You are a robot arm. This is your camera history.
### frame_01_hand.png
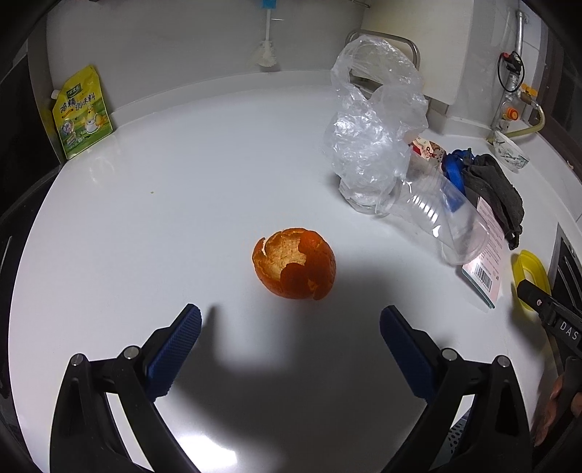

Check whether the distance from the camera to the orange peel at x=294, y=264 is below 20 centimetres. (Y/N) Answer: Y
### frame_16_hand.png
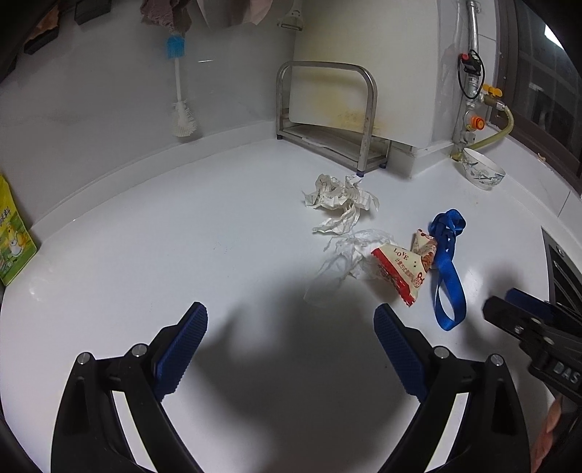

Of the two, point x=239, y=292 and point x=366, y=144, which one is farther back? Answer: Point x=366, y=144 is further.
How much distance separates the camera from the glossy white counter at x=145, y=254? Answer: Roughly 20.2 centimetres.
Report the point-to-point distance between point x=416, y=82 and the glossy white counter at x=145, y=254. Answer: About 38.3 centimetres apart.
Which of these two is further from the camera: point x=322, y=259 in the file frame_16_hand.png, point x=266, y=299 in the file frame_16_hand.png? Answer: Point x=322, y=259 in the file frame_16_hand.png is more distant.
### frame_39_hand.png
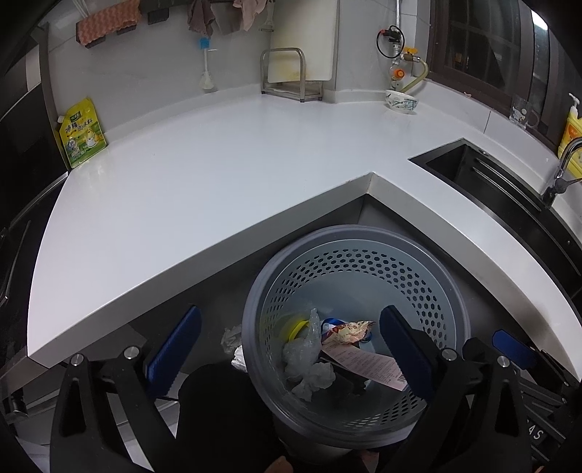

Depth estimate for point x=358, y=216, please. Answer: It's about 36.2 centimetres away.
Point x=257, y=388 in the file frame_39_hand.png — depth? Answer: That's 16.8 centimetres.
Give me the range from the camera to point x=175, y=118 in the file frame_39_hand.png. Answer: That's 50.6 centimetres.
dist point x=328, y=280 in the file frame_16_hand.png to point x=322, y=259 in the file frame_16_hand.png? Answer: ~2.4 centimetres
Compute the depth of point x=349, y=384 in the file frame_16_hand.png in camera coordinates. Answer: I'd estimate 12.5 centimetres.
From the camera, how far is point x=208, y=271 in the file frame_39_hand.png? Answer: Depth: 19.8 centimetres.
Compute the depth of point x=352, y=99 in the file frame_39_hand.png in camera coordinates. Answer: Approximately 57.7 centimetres.
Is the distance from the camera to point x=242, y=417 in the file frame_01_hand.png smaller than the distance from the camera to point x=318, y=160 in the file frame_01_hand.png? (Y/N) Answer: Y
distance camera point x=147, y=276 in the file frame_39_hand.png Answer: It's about 15.8 centimetres away.
